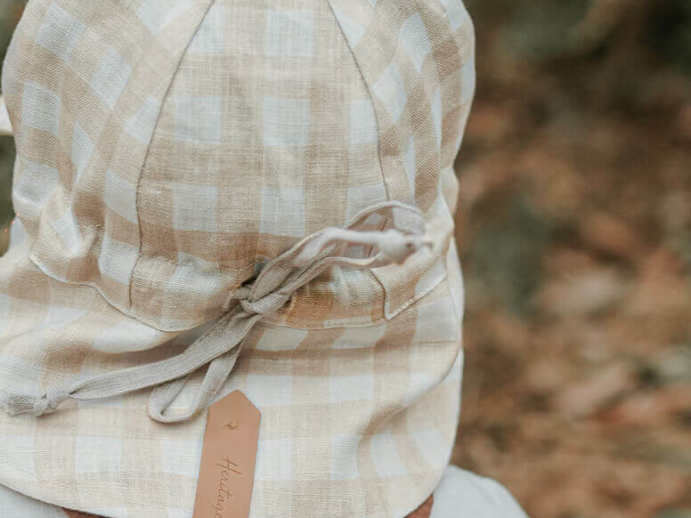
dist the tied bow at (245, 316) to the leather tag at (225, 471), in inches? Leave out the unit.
2.1
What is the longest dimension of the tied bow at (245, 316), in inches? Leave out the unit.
6.1
